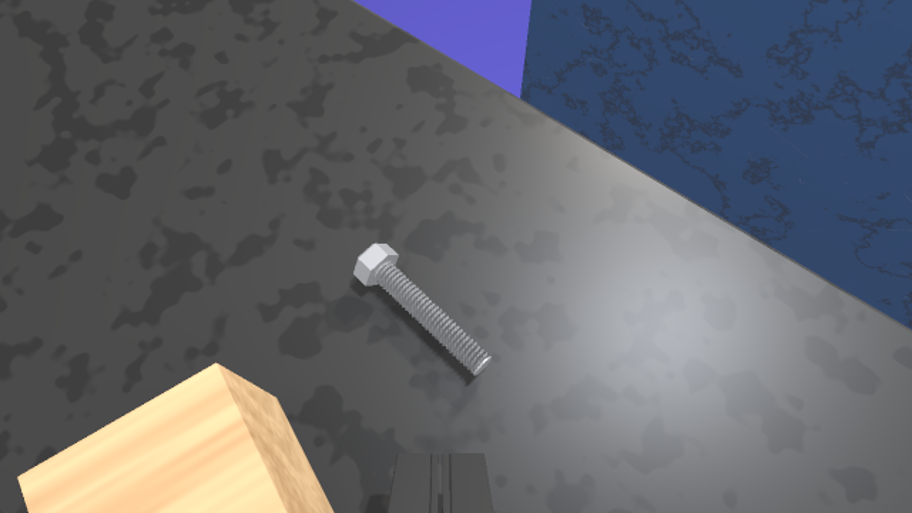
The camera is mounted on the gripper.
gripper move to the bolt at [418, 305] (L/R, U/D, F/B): 0.005 m to the left, 0.022 m up, 0.034 m forward
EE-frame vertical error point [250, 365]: 0.008 m up
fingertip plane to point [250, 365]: 0.032 m
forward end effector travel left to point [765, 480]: 0.009 m
